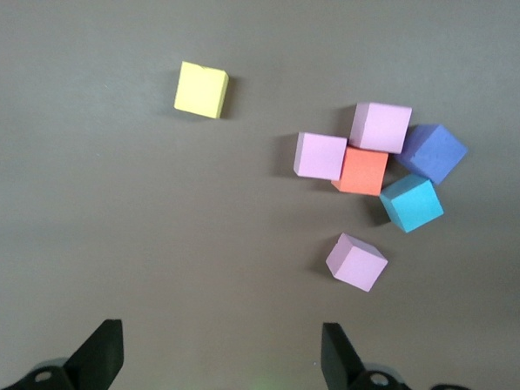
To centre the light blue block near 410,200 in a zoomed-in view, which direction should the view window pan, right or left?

right

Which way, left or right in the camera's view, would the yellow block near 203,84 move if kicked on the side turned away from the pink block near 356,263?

right

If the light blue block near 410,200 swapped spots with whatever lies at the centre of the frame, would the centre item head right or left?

right

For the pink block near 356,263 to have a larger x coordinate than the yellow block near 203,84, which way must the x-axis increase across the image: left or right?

right

